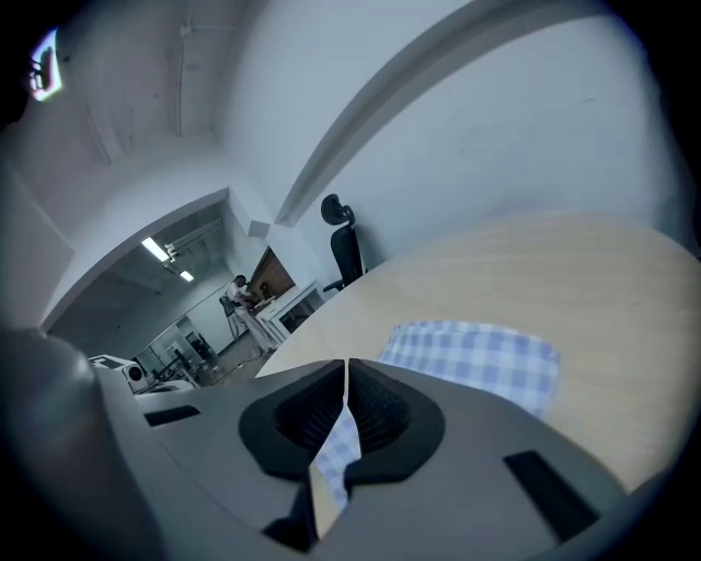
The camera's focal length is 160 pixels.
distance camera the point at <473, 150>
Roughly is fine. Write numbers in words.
fifty-two centimetres

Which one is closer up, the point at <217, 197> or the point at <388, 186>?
the point at <388, 186>

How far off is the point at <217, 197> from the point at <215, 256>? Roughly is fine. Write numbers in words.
four hundred forty-four centimetres

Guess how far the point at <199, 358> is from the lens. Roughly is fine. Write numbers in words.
four hundred ten centimetres

